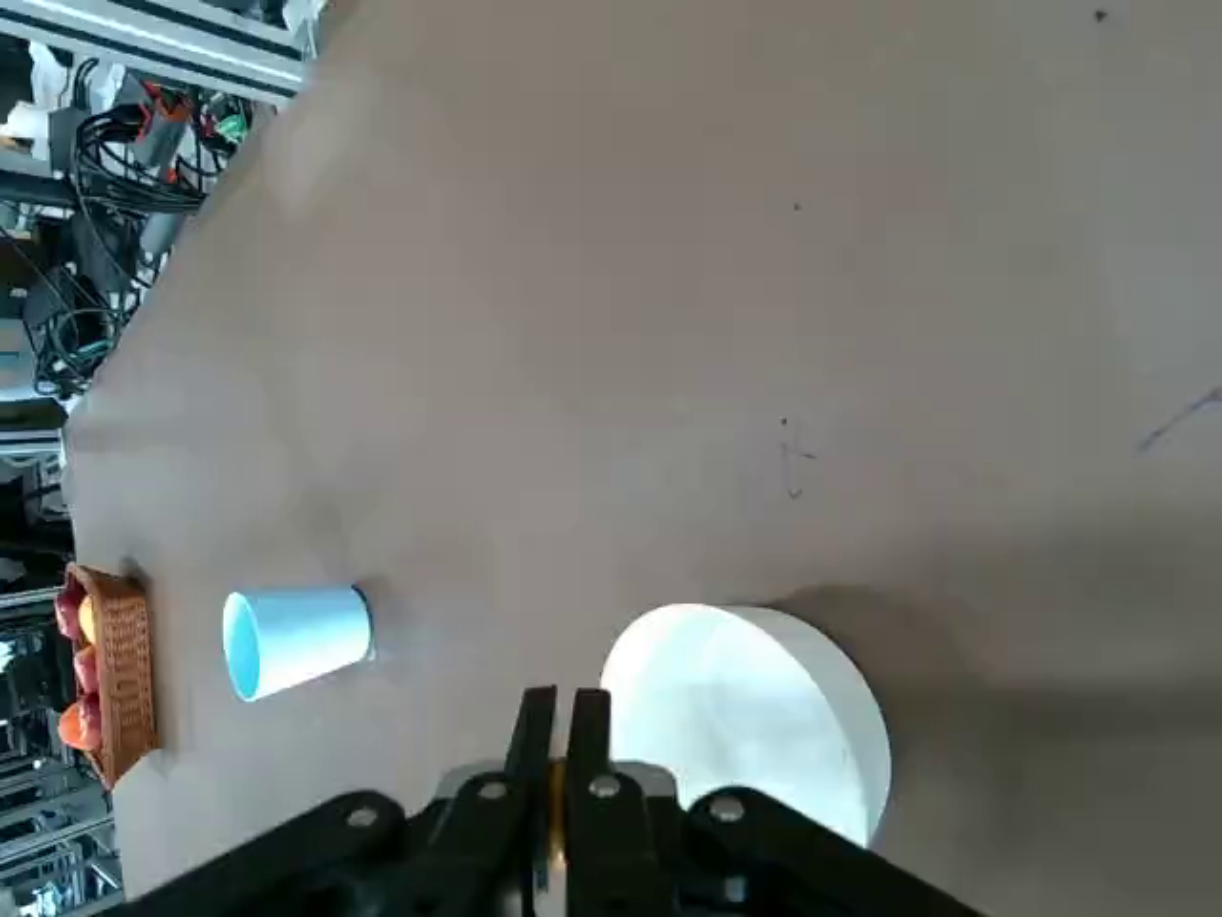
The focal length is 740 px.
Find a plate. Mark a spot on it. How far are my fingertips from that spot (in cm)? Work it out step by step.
Where the fingertips would meet: pixel (573, 720), depth ≈ 15.6 cm
Plate: pixel (755, 715), depth ≈ 30.4 cm
Forward = object depth − fingertip depth = 30.4 − 15.6 = 14.8 cm
Right of the fingertips ≈ 6.7 cm
Down from the fingertips ≈ 5.0 cm
Straight-line distance = √(forward² + right² + down²) = √(14.8² + 6.7² + 5.0²) = 17.0 cm
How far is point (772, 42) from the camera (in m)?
0.282
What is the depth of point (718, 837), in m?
0.097
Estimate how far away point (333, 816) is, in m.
0.101
